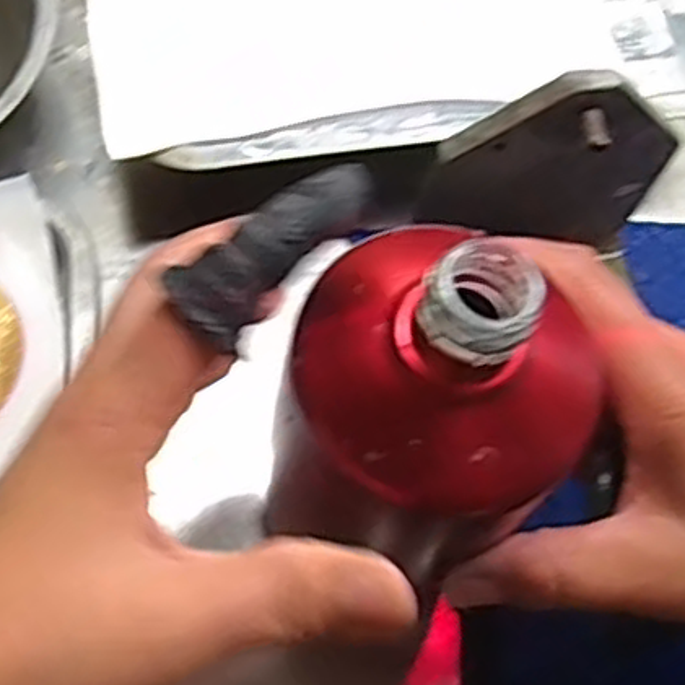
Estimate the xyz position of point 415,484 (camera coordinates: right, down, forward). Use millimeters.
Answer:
(17, 33, 236)

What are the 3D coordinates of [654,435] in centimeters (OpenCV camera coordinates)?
(8.4, 2.4, 27.3)

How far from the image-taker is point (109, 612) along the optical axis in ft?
0.694

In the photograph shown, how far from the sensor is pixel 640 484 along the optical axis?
0.279 m

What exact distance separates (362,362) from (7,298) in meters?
0.227

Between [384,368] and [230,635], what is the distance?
0.234ft

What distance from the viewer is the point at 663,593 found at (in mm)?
274

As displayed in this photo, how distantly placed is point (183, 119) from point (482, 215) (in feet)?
0.454

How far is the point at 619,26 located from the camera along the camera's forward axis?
46.2 centimetres

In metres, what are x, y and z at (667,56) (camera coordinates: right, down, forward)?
(0.154, -0.138, 0.459)

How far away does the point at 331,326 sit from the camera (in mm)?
245

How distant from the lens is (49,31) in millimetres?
418

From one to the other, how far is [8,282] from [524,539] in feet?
0.821

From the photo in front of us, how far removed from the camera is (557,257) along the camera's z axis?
0.275 meters

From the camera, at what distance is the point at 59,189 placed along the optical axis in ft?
1.478

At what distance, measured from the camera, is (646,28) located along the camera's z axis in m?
0.462

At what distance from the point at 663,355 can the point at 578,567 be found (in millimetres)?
62

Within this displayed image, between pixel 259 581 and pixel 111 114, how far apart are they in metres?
0.249
